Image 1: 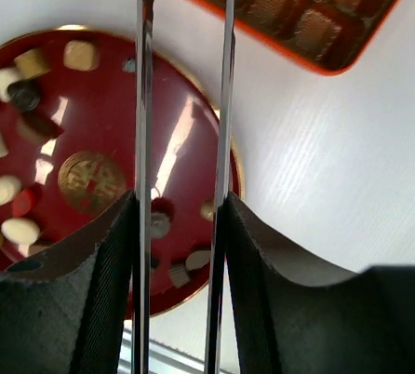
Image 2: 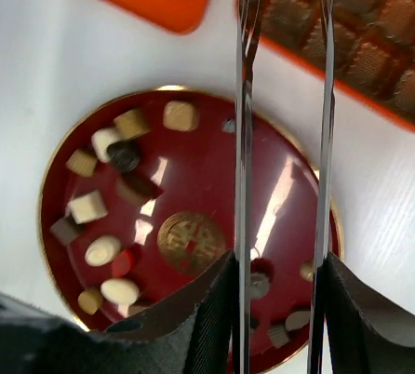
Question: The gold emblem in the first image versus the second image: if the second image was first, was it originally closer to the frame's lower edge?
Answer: yes

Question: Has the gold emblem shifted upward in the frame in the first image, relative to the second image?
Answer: yes

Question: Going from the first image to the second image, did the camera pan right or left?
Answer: left

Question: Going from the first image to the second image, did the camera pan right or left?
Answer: left

